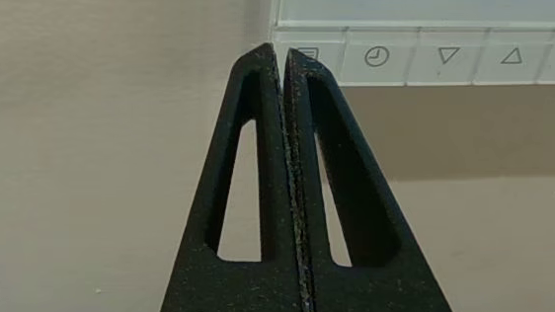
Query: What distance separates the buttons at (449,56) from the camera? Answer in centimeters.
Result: That's 14.6 centimeters.
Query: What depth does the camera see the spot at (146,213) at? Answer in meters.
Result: About 0.185 meters from the camera.
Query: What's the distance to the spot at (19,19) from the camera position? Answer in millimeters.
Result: Around 140 millimeters.
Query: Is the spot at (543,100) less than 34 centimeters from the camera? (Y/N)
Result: Y
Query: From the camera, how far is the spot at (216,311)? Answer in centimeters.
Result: Roughly 7.7 centimeters from the viewpoint.
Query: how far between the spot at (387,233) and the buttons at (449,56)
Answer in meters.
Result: approx 0.069 meters
